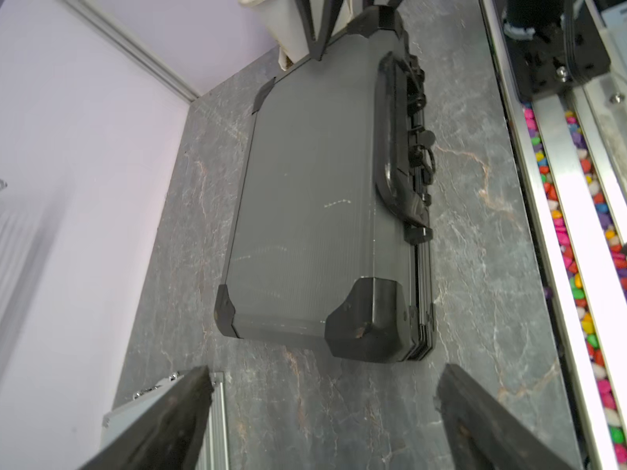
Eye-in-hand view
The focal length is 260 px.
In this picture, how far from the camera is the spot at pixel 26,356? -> 479 mm
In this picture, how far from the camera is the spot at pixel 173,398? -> 77 mm
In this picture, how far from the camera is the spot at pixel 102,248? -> 587 mm
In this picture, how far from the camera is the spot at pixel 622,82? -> 232 mm
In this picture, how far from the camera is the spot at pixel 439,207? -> 291 mm
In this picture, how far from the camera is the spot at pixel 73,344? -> 528 mm
